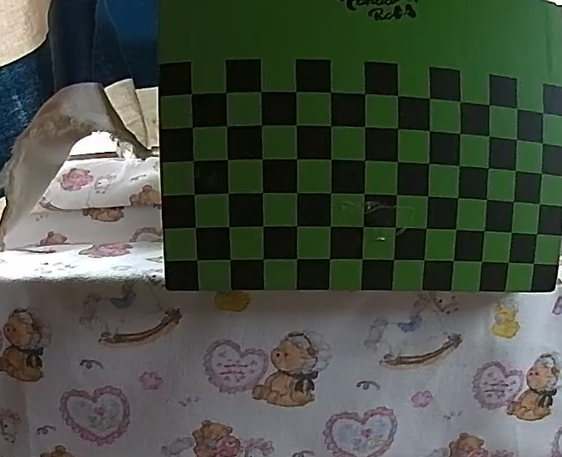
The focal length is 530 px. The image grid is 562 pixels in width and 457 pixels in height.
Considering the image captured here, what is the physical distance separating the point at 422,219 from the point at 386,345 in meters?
0.066

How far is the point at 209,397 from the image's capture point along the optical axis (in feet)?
0.770

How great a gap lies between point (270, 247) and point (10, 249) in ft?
0.608

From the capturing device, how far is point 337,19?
0.195 metres

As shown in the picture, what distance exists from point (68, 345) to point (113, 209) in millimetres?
125

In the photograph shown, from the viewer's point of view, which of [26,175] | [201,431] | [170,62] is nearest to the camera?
[170,62]

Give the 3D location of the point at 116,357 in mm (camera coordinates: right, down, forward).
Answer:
(-77, 59, 232)

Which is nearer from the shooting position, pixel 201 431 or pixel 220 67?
pixel 220 67

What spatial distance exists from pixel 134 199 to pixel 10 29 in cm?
13.8

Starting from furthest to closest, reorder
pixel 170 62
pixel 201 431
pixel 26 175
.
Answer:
pixel 201 431 > pixel 26 175 > pixel 170 62

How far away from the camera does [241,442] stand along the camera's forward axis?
0.785ft

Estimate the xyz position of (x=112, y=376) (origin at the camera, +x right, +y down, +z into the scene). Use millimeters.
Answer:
(-80, 69, 233)

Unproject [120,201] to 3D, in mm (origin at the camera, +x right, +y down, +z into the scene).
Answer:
(-103, -19, 332)

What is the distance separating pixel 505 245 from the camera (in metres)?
0.212

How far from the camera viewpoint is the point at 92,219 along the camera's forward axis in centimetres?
33.4

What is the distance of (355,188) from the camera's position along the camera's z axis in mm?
206

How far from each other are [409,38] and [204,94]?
8.4cm

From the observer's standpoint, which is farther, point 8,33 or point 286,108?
point 8,33

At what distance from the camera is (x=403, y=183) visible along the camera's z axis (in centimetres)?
20.6

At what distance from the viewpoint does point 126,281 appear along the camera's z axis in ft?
0.757

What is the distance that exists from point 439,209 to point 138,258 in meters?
0.154

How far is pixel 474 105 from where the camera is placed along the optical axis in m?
0.202

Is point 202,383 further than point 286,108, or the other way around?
point 202,383
